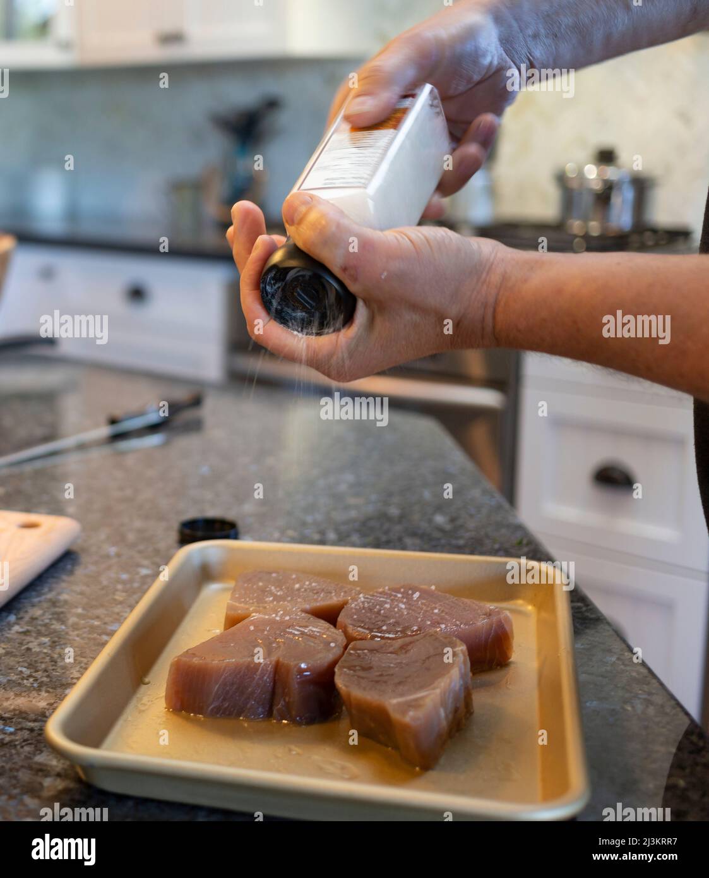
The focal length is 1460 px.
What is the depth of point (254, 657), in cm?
72.3
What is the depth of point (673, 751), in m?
0.688
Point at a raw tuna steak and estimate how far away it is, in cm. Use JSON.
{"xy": [261, 671], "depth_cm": 71.3}
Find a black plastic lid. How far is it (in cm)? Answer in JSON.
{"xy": [304, 292], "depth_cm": 77.0}
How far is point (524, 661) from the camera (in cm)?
76.9
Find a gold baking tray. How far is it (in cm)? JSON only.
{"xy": [322, 755], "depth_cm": 68.5}
